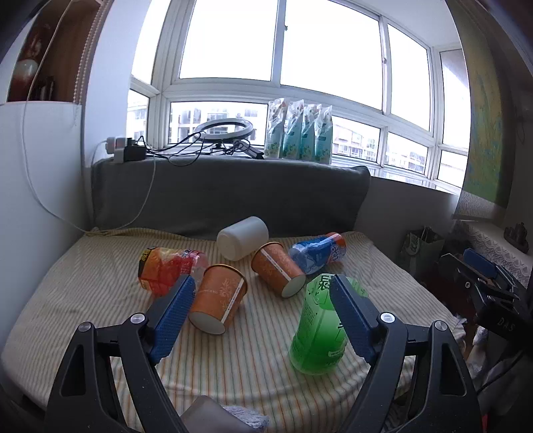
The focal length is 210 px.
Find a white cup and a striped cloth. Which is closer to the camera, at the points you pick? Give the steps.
White cup: at (245, 236), depth ≈ 40.1 cm
Striped cloth: at (241, 367), depth ≈ 19.8 cm
Compare the depths: 19.8 < 40.1
Closer: striped cloth
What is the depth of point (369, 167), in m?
1.31
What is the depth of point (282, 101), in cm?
60.7
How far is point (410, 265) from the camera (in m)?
0.64
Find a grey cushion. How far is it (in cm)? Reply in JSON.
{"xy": [300, 199], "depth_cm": 55.5}
